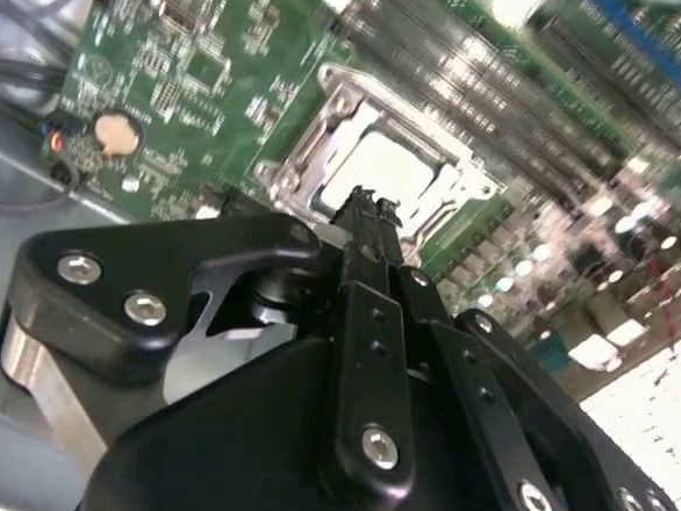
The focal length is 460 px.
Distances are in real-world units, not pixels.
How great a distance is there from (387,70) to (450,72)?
0.027 meters

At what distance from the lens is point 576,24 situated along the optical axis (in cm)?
18.4

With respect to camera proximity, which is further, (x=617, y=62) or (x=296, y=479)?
(x=617, y=62)

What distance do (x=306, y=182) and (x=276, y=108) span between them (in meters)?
0.037

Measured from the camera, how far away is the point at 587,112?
20.3cm

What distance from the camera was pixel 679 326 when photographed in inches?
9.07

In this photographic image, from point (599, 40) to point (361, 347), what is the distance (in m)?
0.181

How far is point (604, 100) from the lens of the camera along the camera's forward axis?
0.651 feet

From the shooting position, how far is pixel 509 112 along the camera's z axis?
8.01 inches

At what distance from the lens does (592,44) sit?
18.8 centimetres

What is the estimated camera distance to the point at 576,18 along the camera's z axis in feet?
0.601

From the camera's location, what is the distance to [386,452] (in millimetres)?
63

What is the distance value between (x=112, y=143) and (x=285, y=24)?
3.86 inches

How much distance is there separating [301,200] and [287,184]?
0.010 metres

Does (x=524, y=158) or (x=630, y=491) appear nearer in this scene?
(x=630, y=491)

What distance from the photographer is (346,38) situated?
0.189 m

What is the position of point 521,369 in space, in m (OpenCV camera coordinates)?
(0.041, 0.026, 0.105)

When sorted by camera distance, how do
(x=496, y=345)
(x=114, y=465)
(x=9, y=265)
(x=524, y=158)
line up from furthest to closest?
(x=524, y=158) → (x=9, y=265) → (x=496, y=345) → (x=114, y=465)

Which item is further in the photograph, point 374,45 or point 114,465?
point 374,45

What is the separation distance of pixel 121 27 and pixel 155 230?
15.0cm

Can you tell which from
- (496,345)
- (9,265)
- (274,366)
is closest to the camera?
(274,366)

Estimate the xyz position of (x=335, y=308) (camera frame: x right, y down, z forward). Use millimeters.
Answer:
(-1, 11, 98)

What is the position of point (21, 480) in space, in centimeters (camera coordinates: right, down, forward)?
(-9.2, 6.5, 13.1)
